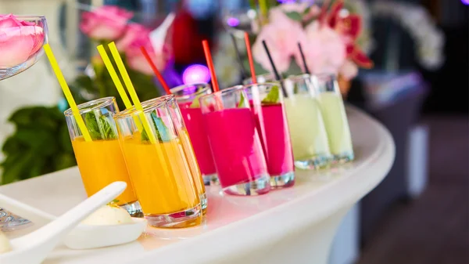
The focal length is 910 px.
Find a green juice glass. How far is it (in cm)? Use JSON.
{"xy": [334, 117], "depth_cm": 115.5}
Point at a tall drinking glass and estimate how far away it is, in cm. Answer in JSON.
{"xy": [159, 163], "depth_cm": 87.4}
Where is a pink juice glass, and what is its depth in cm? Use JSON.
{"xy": [235, 142], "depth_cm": 98.7}
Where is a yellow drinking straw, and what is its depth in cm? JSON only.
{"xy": [131, 90], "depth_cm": 87.4}
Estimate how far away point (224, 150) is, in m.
0.993
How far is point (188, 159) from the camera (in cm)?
89.5
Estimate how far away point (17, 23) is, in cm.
84.9
